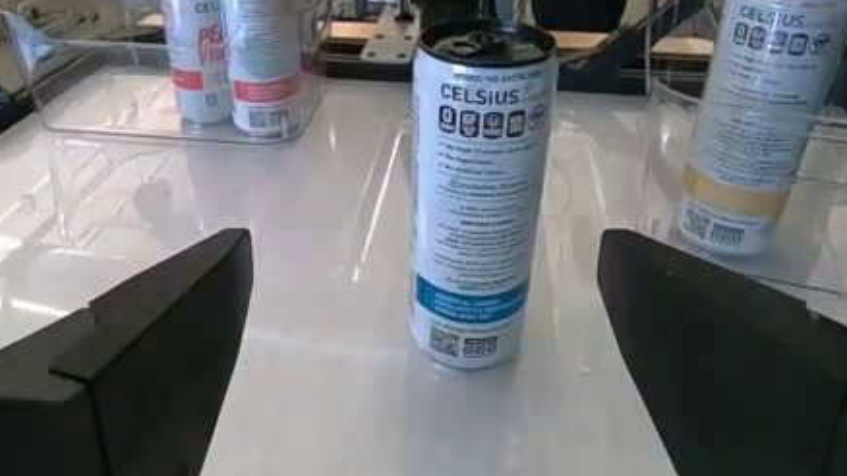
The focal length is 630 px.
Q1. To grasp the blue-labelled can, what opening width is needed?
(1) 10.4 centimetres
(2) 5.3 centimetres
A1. 2

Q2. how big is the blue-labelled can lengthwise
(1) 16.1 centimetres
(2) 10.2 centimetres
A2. 1

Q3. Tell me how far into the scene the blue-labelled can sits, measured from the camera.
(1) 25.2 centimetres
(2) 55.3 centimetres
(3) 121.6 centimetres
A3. 1

